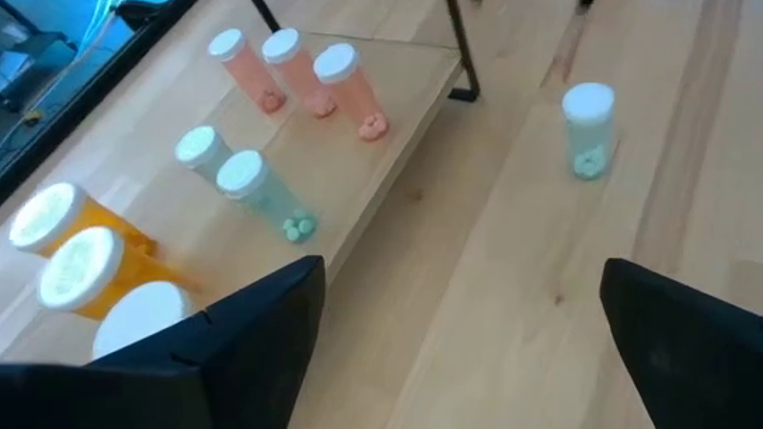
How long is the small bottle at pixel (338,72) in reality?
A) 13.9 centimeters B) 6.5 centimeters C) 29.9 centimeters D) 3.0 centimeters
Answer:
B)
gripper aperture needed for the small bottle at pixel (338,72)?
A) 1.3 centimeters B) 2.3 centimeters C) 0.4 centimeters D) 0.7 centimeters
Answer:
B)
Length of the straight line joining the small bottle at pixel (338,72) and the white cap at pixel (83,265)?
A) 10.4 centimeters B) 4.2 centimeters C) 16.4 centimeters D) 6.6 centimeters
Answer:
C)
